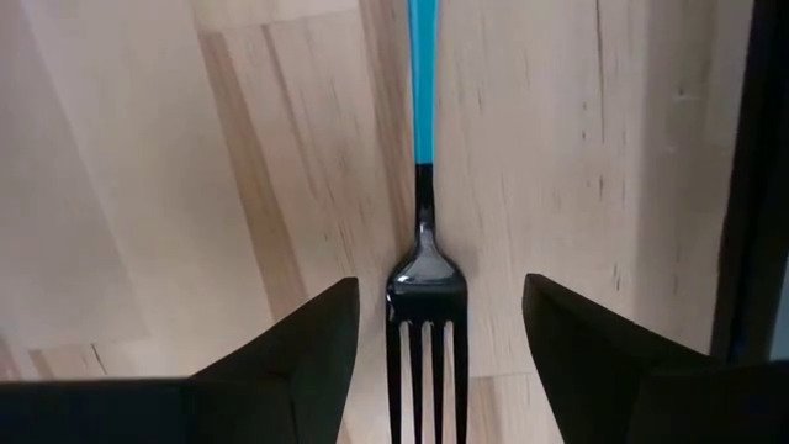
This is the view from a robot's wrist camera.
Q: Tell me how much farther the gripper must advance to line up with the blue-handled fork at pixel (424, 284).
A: 10 mm
